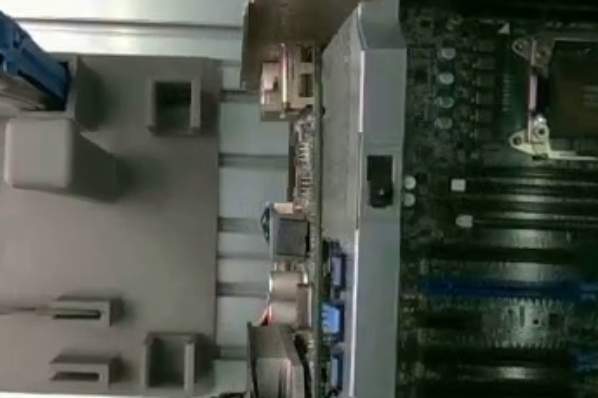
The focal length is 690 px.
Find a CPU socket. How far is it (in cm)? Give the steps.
Location: (597, 84)
Opposite edges: (589, 158), (593, 33)
Apparent size = √((593 - 589)² + (158 - 33)²) = 125 px
Actual size ≈ 7.4 cm
Distance = focal length · actual size / apparent size = 690 · 7.4 / 125 = 40.8 cm
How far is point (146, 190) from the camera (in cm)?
41.7
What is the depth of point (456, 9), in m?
0.402
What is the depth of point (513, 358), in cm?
40.2
